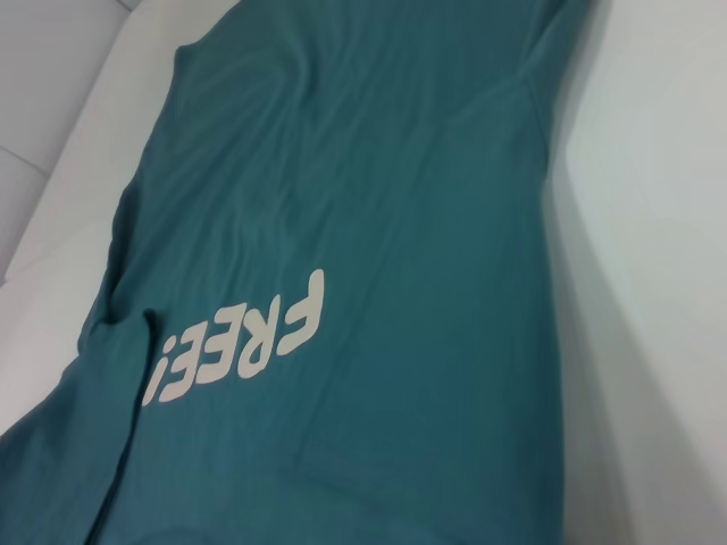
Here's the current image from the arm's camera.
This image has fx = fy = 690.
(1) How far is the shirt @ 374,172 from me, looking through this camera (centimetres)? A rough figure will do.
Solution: 41 cm
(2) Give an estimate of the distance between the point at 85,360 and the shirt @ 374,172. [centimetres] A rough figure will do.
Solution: 31 cm
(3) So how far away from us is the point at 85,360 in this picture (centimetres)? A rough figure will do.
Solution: 57 cm
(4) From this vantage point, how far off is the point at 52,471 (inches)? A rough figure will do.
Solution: 20 in
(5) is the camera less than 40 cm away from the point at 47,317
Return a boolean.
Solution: False
